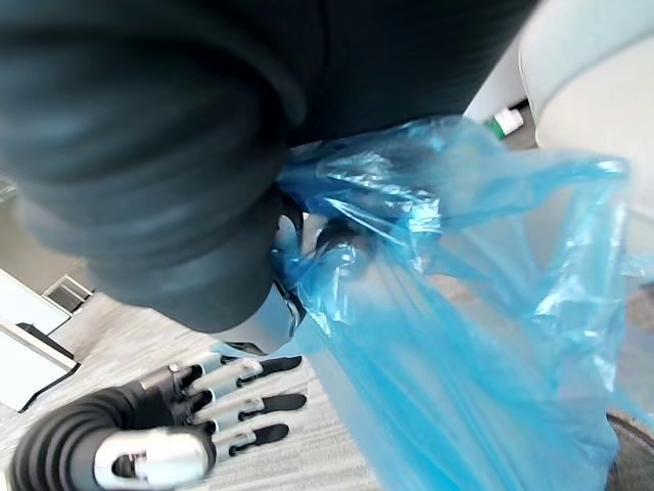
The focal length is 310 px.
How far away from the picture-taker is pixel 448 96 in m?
0.07

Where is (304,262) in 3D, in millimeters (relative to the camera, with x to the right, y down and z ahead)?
(-5, 1, 100)

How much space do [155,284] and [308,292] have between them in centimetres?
5.1

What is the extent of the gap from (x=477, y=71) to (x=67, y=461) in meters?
0.23

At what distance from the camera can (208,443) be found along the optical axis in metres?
0.17

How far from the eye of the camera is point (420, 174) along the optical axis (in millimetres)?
92

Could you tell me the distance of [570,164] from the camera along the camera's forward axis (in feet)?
0.44

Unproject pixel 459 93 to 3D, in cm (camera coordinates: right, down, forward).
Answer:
(3.3, -3.9, 7.3)

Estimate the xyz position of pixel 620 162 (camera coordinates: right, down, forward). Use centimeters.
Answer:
(13.7, -4.4, 13.9)

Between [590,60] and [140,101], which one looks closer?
[140,101]

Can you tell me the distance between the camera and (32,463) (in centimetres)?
15.1

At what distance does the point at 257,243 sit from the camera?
65 mm

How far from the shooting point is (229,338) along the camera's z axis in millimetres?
83

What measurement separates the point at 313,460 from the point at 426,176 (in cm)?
83.9

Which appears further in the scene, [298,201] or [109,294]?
[298,201]

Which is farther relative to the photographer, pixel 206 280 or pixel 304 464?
pixel 304 464

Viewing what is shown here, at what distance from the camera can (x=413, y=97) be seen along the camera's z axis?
2.71 inches

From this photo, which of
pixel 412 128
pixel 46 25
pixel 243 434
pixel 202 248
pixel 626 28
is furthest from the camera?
pixel 626 28

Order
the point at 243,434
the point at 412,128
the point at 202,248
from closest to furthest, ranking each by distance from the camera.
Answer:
the point at 202,248
the point at 412,128
the point at 243,434

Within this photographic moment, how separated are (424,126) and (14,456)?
234mm

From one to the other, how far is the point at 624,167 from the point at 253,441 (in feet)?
0.85

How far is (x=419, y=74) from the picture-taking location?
0.205 feet

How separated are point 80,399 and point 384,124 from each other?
0.22 m
